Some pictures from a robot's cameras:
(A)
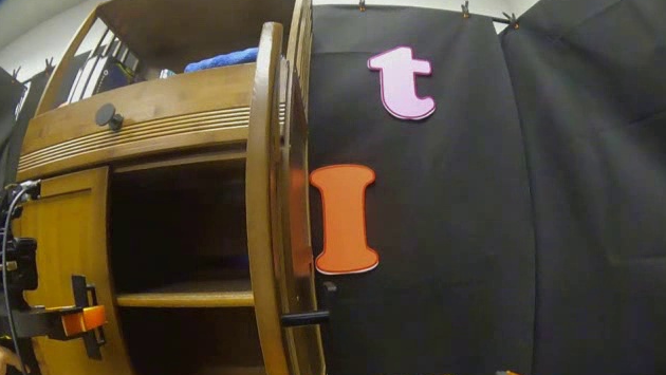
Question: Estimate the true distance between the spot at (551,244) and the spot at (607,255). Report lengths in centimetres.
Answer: Straight line: 13 cm.

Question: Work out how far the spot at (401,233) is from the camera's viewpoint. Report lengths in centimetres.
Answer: 58 cm from the camera.

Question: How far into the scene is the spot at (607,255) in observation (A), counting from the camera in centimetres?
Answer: The camera is 41 cm from the spot at (607,255) in observation (A).

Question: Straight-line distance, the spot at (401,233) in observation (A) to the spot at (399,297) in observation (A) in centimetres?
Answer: It's about 13 cm.

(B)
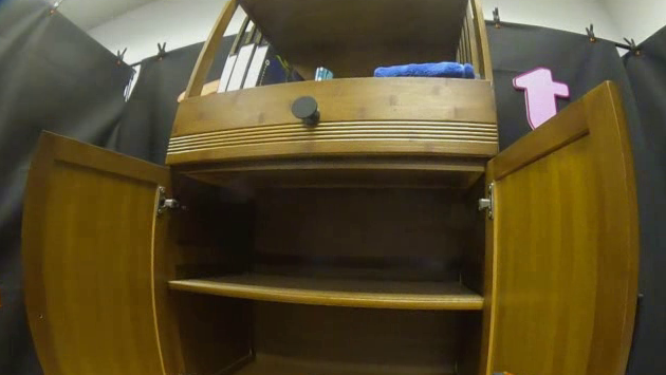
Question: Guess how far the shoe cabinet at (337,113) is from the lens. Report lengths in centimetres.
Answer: Approximately 16 cm.

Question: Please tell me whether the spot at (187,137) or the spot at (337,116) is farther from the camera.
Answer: The spot at (187,137) is farther.

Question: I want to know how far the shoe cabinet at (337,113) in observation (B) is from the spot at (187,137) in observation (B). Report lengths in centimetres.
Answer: Roughly 9 cm in a straight line.

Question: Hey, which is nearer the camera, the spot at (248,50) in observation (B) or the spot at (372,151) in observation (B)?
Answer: The closer one is the spot at (372,151) in observation (B).

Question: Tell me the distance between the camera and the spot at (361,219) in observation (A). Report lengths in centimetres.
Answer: Somewhere near 59 cm.

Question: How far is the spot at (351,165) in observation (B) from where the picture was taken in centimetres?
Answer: 16 cm or so.

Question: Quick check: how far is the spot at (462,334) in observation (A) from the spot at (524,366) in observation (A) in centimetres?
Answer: I'd say 17 cm.

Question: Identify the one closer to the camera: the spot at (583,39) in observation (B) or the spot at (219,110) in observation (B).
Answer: The spot at (219,110) in observation (B) is the nearer one.

